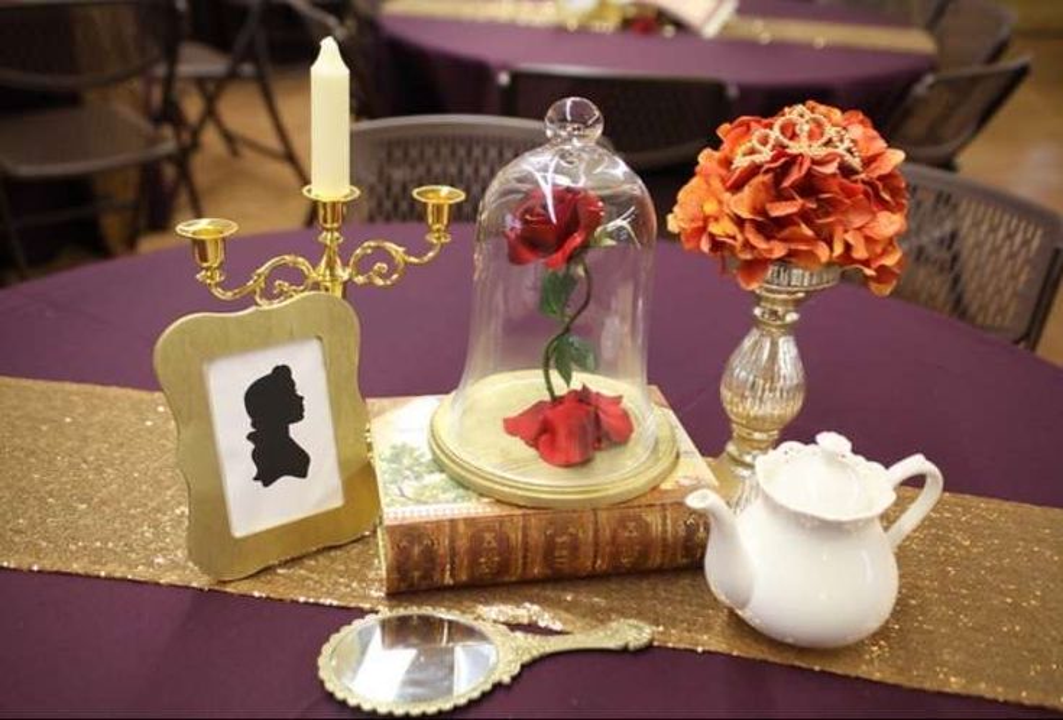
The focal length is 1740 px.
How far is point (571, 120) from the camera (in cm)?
123.7
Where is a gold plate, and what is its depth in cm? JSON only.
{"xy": [527, 463], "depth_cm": 122.6}
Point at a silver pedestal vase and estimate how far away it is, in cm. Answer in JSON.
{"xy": [767, 375], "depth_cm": 131.1}
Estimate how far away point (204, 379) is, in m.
1.17
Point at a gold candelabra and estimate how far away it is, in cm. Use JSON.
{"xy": [330, 258], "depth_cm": 123.0}
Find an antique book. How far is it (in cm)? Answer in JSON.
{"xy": [511, 532], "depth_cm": 119.7}
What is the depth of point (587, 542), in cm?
121.1
